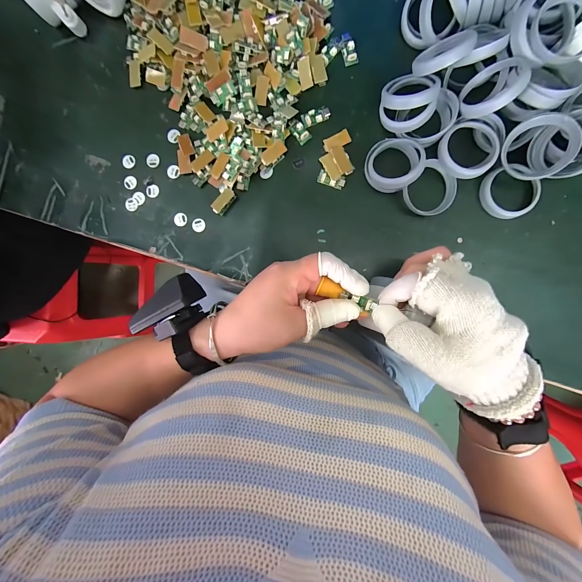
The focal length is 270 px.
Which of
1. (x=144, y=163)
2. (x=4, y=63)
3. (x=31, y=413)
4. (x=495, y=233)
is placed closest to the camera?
(x=31, y=413)

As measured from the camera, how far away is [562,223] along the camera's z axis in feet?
0.98

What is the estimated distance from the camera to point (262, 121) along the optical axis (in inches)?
12.71

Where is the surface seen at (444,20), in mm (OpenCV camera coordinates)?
(166, -292, 287)

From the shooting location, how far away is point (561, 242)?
0.30m

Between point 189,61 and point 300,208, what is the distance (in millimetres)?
232

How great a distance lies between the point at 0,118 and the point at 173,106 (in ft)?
0.92

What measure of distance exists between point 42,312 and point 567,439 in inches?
56.96

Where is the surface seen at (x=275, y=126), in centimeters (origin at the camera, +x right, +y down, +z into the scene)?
(-1.9, -19.9, 32.0)

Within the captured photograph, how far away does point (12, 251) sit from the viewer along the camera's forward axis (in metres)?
0.58

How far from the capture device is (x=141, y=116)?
350 mm

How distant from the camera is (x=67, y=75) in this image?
1.207ft

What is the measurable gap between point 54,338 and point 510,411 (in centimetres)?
98.1

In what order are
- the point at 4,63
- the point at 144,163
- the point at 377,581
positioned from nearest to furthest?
the point at 377,581 < the point at 144,163 < the point at 4,63

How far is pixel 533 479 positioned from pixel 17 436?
444 mm

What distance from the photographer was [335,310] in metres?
0.23

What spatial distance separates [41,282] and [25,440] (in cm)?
63.7

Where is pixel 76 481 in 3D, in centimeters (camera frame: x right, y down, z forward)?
(-14.3, 12.7, 17.6)

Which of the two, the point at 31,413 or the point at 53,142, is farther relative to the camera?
the point at 53,142

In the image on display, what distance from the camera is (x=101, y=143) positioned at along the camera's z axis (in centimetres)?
35.6

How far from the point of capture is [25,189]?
372 millimetres

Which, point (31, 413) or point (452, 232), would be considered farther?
point (452, 232)
